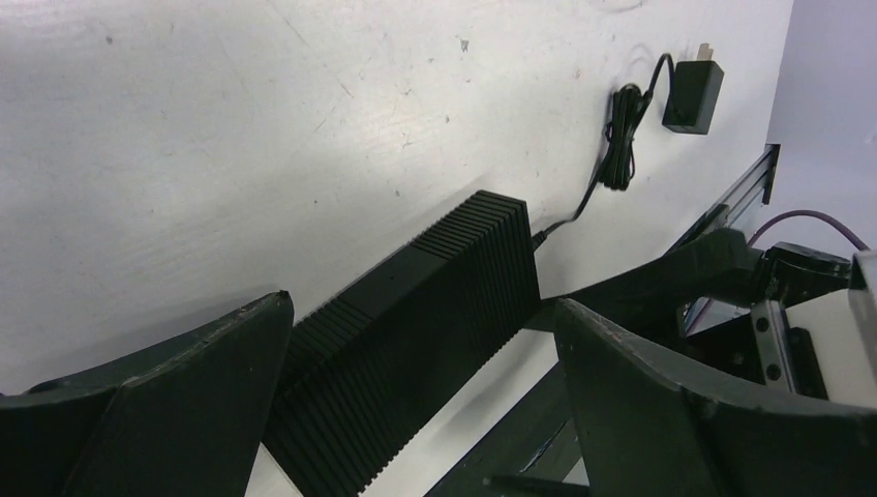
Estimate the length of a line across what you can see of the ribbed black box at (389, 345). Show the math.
True size ≈ 14.0 cm
Opposite edges: (277, 460), (525, 206)
Apparent size = √((525 − 277)² + (460 − 206)²) = 355 px
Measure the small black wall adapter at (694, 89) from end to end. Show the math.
True size ≈ 6.7 cm
Opposite edges: (683, 133), (706, 43)
Apparent size = √((706 − 683)² + (133 − 43)²) = 93 px
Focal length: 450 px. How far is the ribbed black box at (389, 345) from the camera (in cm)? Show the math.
Distance from the camera = focal length × true size ÷ apparent size = 450 × 14.0 ÷ 355 = 17.7 cm
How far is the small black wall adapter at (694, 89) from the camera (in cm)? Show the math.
Distance from the camera = focal length × true size ÷ apparent size = 450 × 6.7 ÷ 93 = 32.4 cm
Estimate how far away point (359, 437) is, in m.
0.16
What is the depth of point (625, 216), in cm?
34.4
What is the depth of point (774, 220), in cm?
67.3
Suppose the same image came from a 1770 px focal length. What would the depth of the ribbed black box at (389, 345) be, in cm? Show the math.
Distance from the camera = focal length × true size ÷ apparent size = 1770 × 14.0 ÷ 355 = 69.8 cm
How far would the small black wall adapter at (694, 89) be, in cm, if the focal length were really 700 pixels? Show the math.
Distance from the camera = focal length × true size ÷ apparent size = 700 × 6.7 ÷ 93 = 50.4 cm
